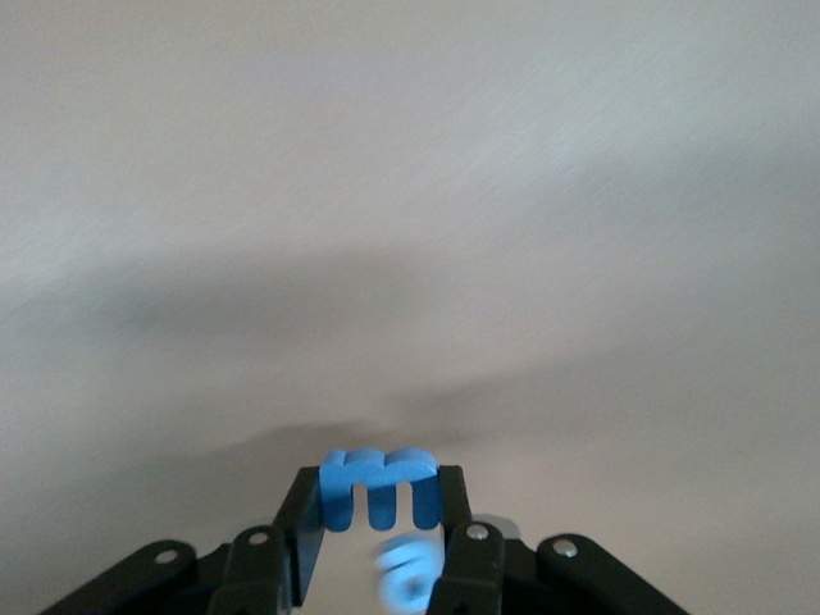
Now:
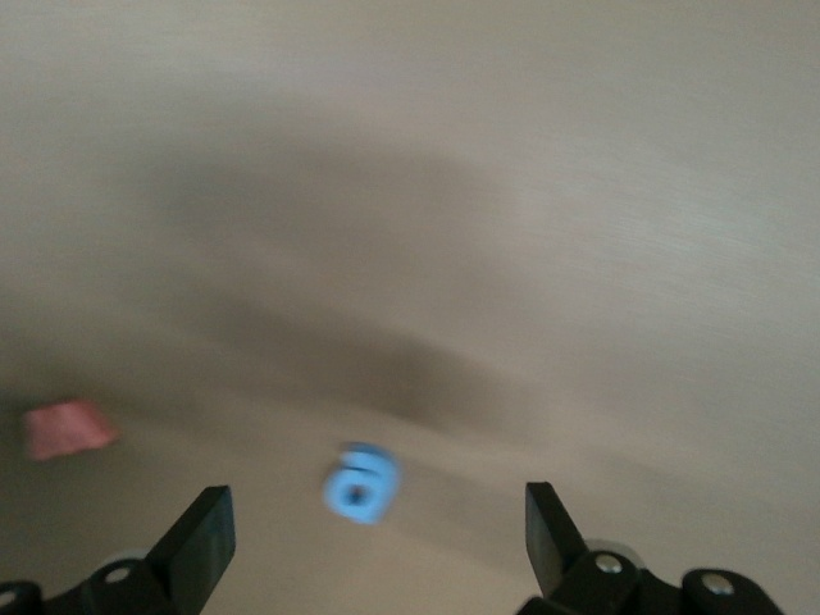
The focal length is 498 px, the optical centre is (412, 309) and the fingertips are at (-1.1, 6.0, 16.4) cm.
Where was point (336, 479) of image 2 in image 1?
[388, 581]
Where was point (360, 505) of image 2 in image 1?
[422, 594]
